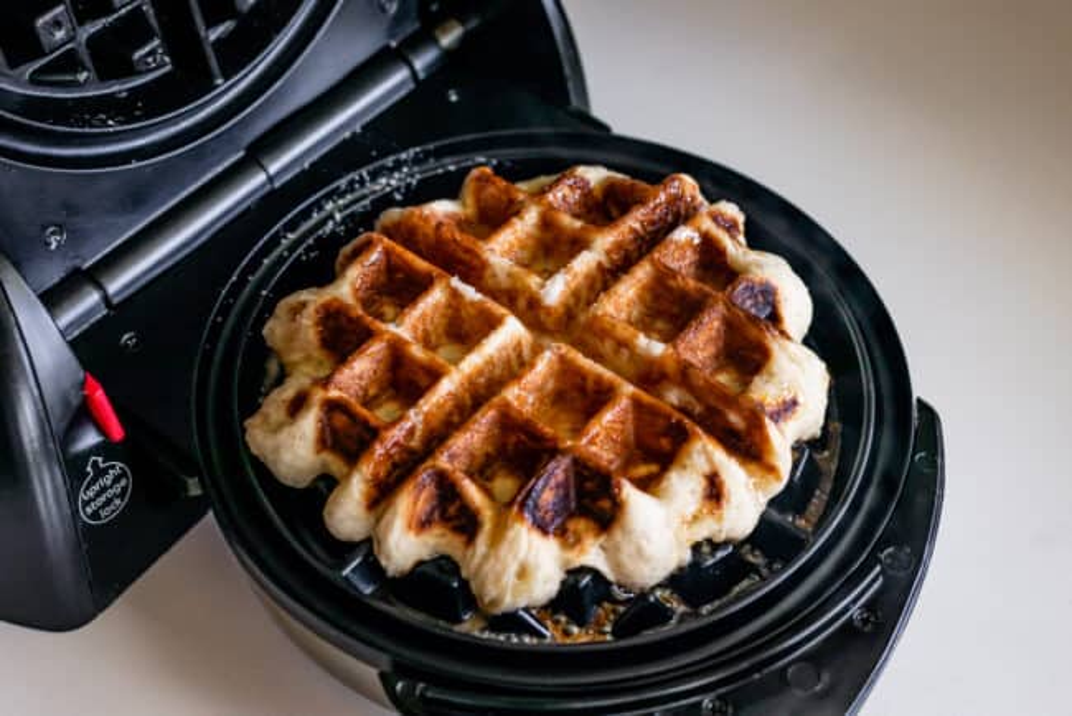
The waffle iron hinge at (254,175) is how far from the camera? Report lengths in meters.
0.56
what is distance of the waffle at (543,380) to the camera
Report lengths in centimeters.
51
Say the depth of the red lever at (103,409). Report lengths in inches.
20
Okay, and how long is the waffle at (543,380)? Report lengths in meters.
0.16
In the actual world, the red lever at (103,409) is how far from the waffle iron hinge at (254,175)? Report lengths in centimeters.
10
